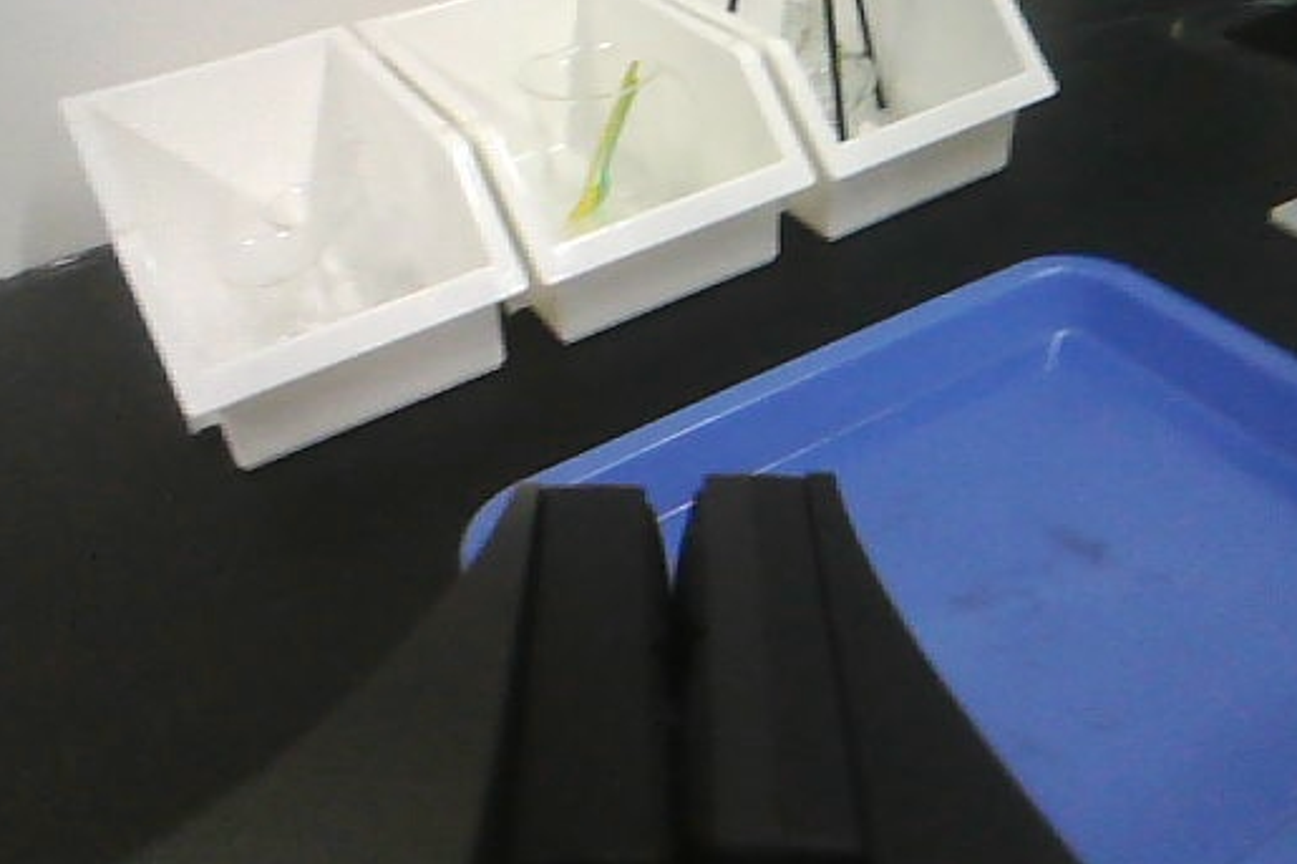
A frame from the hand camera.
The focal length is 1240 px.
Where is the blue tray located at (1200, 580) relative to the white bin located at (316, 253) in the image, left or right?
Answer: Right.
What vertical direction in the picture is the white bin located at (316, 253) from the blue tray located at (1200, 580), up or down?
Answer: Up.
Hey, can you tell me if the white bin located at (316, 253) is narrower than 26cm? (Y/N)
Answer: Y.
